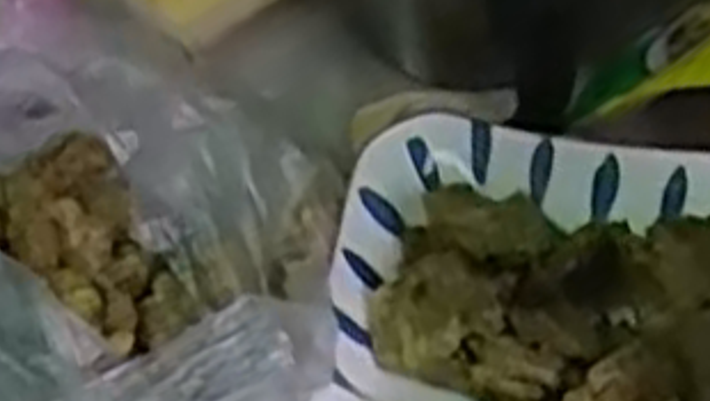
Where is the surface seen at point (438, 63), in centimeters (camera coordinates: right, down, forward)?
(3.9, -6.4, 70.8)

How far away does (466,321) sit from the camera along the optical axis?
571 mm

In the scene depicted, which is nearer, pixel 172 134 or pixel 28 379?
pixel 28 379

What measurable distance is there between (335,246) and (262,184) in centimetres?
3.9

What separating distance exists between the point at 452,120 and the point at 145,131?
0.139 meters

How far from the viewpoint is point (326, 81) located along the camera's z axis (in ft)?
2.391

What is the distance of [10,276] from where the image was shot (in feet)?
1.861

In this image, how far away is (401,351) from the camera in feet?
1.906

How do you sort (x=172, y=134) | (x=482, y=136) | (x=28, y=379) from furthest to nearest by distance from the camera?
(x=482, y=136), (x=172, y=134), (x=28, y=379)

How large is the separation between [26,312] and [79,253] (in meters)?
0.032

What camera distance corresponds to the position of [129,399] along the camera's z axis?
49.4cm

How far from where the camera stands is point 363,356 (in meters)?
0.583

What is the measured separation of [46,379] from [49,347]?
1.7cm

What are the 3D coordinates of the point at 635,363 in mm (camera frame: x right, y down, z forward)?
(99, 57, 543)

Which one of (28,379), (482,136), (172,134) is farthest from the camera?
(482,136)

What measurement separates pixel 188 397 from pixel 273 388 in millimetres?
29

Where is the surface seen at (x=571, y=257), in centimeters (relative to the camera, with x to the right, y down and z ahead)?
(8.1, 2.2, 57.9)

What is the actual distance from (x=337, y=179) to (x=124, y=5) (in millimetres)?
150

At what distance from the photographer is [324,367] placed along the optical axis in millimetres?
550

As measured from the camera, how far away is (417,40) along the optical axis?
70.7cm

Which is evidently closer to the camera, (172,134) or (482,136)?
(172,134)

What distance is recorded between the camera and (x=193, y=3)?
2.326 feet
